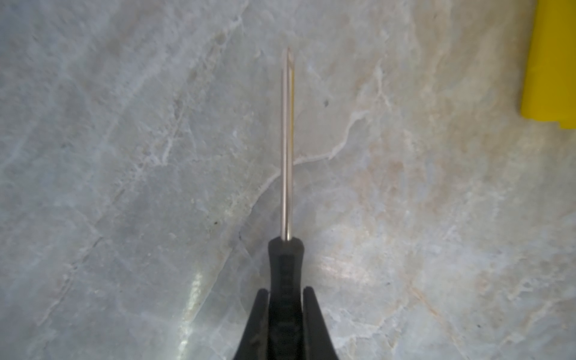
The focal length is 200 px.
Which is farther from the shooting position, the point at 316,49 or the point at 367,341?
the point at 367,341

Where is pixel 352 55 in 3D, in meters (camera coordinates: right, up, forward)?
(0.031, 0.054, 0.091)

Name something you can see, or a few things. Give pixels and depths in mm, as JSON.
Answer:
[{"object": "screwdriver", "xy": [286, 149], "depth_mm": 94}]

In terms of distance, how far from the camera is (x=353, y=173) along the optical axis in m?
0.099

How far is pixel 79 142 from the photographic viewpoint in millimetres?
89

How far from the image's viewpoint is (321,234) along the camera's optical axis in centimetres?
10.3

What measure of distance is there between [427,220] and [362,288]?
0.158 ft

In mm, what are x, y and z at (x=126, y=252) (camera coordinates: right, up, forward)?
(-76, -31, 97)

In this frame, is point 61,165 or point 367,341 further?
point 367,341

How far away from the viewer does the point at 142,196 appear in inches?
3.69

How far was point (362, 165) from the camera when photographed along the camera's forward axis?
99mm

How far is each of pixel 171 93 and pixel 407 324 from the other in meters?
0.166

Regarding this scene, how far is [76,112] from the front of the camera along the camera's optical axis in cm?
8.7

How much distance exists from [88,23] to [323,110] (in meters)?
0.103

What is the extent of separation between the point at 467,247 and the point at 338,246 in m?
0.073

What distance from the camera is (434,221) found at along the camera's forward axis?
10.6 cm

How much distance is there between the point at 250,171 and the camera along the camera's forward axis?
96 millimetres
